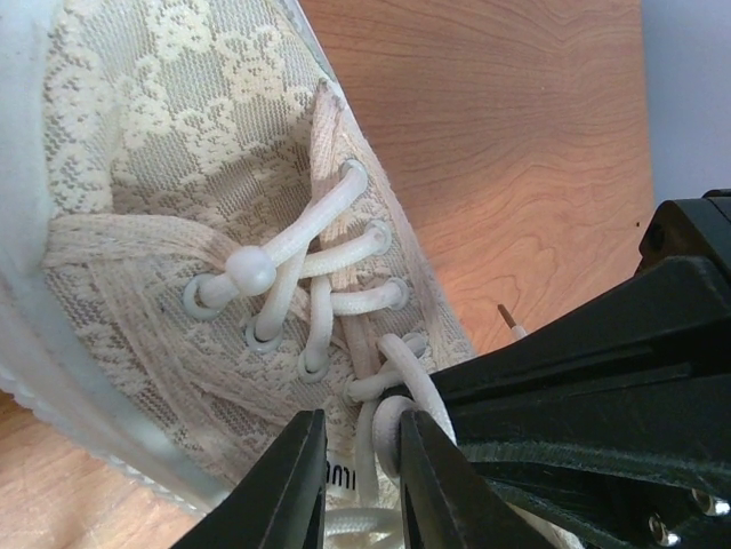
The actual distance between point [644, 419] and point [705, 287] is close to 1.2 inches.
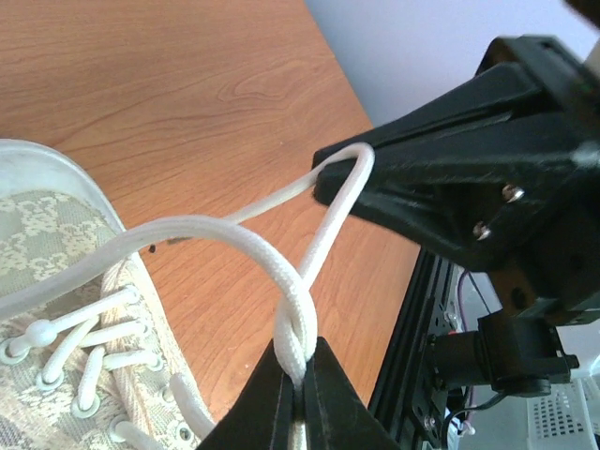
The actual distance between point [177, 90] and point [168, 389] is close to 9.2 inches.
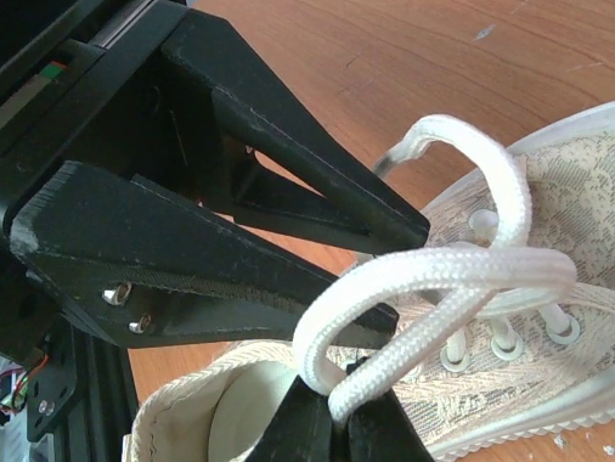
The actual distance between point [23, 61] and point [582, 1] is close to 9.7 inches.
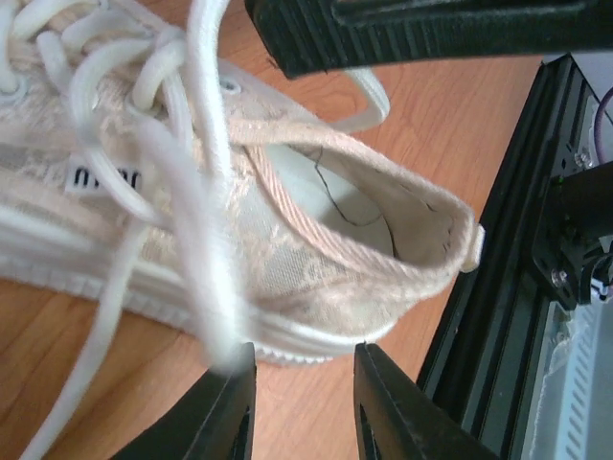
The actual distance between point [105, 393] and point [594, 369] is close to 14.8 inches.
